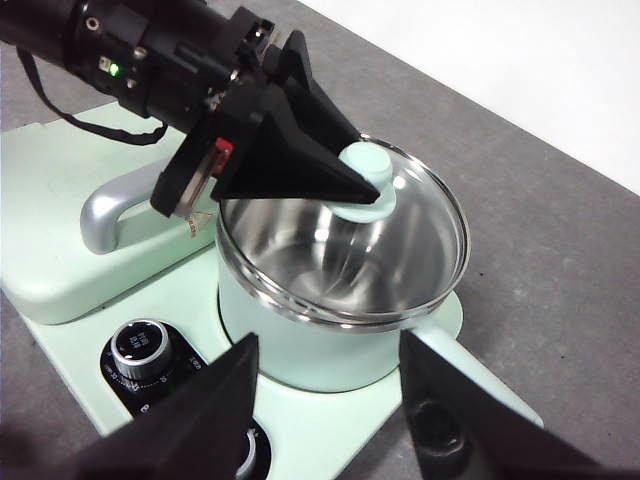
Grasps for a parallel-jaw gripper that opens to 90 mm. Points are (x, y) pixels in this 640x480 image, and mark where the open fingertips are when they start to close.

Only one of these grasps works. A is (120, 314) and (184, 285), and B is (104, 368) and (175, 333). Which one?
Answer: B

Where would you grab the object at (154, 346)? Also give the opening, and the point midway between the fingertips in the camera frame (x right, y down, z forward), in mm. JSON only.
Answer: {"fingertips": [[96, 370], [187, 339]], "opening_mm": 55, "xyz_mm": [-118, 74, 289]}

